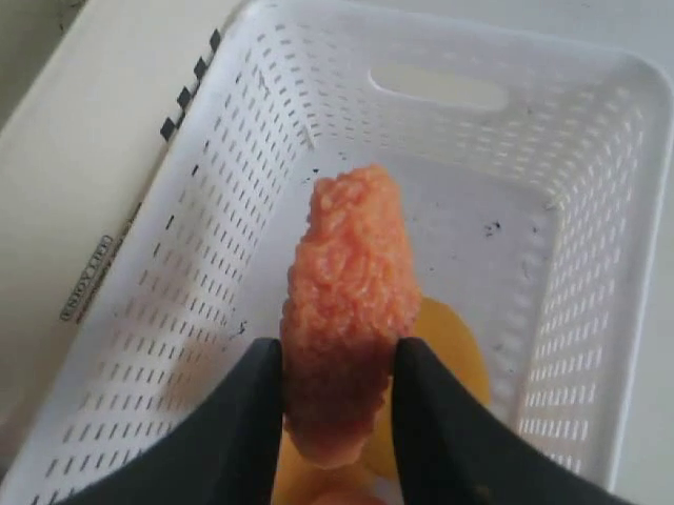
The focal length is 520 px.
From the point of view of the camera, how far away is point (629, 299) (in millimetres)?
138

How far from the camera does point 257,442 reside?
0.286 feet

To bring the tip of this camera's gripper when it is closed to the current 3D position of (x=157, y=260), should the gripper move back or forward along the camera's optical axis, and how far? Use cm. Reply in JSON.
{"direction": "forward", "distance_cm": 5.4}

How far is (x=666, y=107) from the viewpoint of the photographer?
15.4cm

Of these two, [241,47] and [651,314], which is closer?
[241,47]

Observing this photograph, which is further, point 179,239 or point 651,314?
point 651,314

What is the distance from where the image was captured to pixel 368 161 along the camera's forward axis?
256mm

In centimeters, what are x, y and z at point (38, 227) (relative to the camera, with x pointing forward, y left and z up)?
(13.3, 7.5, 0.1)

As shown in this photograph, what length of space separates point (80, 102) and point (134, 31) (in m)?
0.03

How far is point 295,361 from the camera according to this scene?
0.11 metres

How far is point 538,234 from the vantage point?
0.757 ft

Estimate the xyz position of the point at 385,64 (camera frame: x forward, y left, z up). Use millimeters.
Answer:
(199, -19, 64)

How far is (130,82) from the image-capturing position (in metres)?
0.15

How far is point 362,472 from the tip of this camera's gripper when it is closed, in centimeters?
9.0

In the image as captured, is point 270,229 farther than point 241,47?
Yes

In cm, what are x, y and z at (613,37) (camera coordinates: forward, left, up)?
(23.6, -12.5, 8.8)

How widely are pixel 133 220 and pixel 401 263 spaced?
104mm

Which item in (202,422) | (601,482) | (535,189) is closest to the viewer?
(202,422)

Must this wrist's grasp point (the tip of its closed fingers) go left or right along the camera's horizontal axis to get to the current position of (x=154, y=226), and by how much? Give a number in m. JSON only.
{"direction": "left", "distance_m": 0.058}

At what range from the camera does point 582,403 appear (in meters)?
0.14

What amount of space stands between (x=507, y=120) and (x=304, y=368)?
14.1 centimetres

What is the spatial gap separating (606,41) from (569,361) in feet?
0.50

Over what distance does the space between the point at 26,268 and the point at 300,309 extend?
78 millimetres

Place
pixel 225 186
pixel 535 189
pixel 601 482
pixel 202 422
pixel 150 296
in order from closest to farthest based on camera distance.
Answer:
pixel 202 422
pixel 601 482
pixel 150 296
pixel 225 186
pixel 535 189

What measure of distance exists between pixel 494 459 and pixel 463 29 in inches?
5.58

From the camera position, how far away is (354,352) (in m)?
0.10

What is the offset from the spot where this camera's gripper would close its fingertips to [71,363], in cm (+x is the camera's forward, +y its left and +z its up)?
(2.9, 7.5, -0.6)
